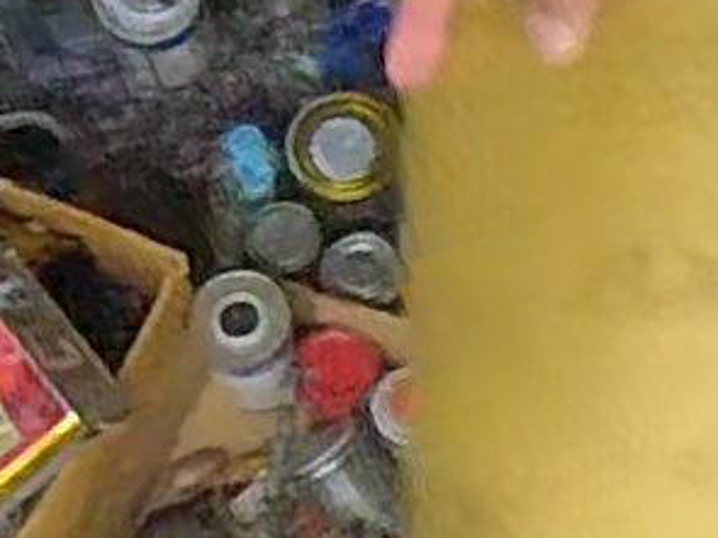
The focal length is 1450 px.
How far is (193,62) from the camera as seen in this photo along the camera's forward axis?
1461 mm

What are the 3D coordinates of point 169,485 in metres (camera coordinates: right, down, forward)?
(-0.173, 0.199, 1.356)

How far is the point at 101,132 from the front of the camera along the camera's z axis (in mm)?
1478

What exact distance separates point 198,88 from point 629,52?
42.90 inches

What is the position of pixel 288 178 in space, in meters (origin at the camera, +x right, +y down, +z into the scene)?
(-0.063, -0.081, 1.308)

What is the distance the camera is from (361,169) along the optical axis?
133.2 centimetres

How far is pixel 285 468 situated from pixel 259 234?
20.8 centimetres

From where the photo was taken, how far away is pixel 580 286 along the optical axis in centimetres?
44.4

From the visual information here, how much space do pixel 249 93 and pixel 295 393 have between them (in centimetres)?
35.6

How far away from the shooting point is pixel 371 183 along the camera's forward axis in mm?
1332

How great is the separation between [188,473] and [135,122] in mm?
363

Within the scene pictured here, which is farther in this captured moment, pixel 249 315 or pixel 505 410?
pixel 249 315

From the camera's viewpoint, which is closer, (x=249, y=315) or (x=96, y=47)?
(x=249, y=315)

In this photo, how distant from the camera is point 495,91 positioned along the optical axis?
0.461 m

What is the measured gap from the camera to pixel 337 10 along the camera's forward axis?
1.478 metres

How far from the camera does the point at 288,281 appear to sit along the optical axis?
1.280 m

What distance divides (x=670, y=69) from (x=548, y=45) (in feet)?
0.125

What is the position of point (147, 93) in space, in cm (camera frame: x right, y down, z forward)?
(-21.1, -17.6, 147.1)

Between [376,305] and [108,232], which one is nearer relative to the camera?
[108,232]

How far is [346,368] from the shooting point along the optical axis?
51.53 inches

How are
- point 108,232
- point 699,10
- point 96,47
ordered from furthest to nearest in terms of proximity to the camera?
point 96,47 → point 108,232 → point 699,10

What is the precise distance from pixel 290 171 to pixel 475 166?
856mm

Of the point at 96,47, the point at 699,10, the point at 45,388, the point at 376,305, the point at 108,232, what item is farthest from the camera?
the point at 96,47
